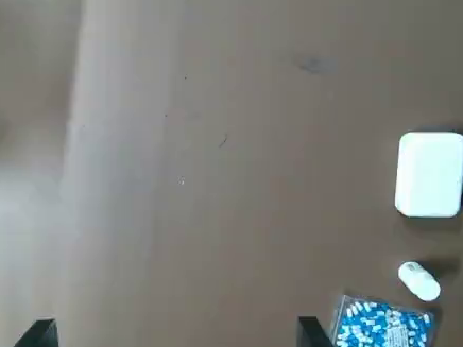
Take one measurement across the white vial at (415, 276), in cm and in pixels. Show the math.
Physical span ≈ 5.9 cm
Endpoints: (403, 264), (436, 297)
Span in the image = √((436 - 403)² + (297 - 264)²) = 47 px
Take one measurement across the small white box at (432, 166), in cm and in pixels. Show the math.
Physical span ≈ 10.8 cm
Endpoints: (432, 132), (432, 217)
Span in the image = 217 - 132 = 85 px
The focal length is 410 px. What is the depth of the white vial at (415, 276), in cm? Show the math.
Depth = focal length · physical span / span in the image = 410 · 5.9 / 47 = 51.5 cm
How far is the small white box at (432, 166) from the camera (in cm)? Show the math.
Depth = focal length · physical span / span in the image = 410 · 10.8 / 85 = 52.1 cm
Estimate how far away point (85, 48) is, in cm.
54.3
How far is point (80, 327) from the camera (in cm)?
62.2
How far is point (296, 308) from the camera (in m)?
0.594
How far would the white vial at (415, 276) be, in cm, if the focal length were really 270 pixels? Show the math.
Depth = focal length · physical span / span in the image = 270 · 5.9 / 47 = 33.9 cm
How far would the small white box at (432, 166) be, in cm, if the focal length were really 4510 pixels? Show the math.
Depth = focal length · physical span / span in the image = 4510 · 10.8 / 85 = 573.0 cm
